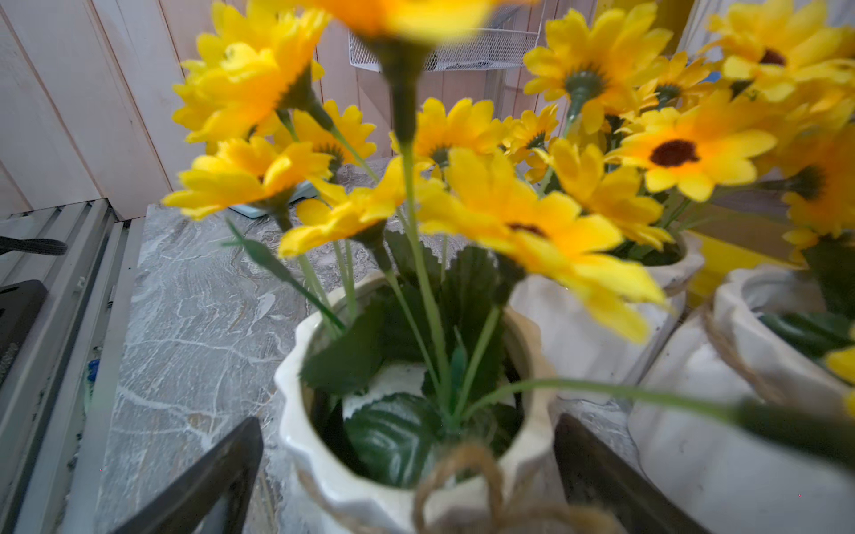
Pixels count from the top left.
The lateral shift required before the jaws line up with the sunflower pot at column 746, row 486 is 11.2 cm to the right.
